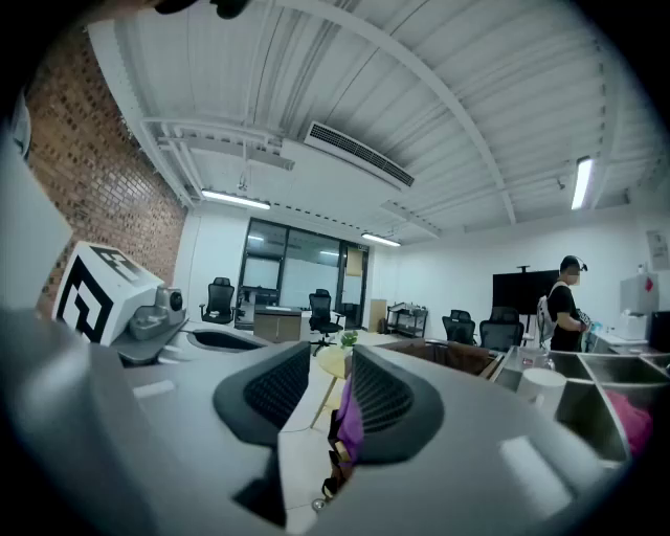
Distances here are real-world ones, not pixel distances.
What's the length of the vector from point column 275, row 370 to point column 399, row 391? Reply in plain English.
Around 58 mm, point to point.
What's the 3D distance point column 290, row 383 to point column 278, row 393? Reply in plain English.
9 mm or so.
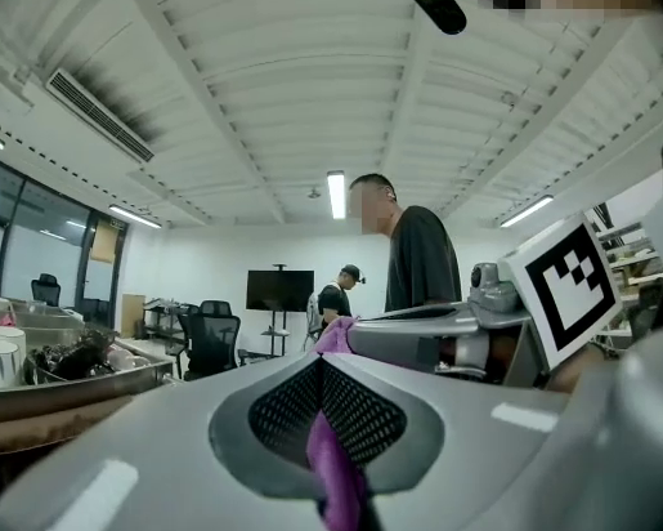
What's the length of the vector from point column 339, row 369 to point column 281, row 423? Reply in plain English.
Around 37 mm, point to point.
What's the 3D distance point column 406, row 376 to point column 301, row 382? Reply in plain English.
48 mm or so.
